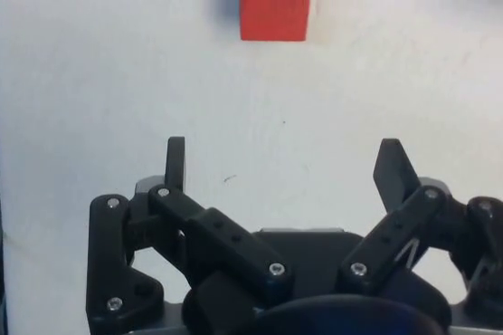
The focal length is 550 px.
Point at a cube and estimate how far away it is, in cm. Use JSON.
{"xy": [276, 21], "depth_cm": 40.7}
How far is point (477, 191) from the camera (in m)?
0.569
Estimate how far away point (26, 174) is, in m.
0.560
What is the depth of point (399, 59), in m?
0.478
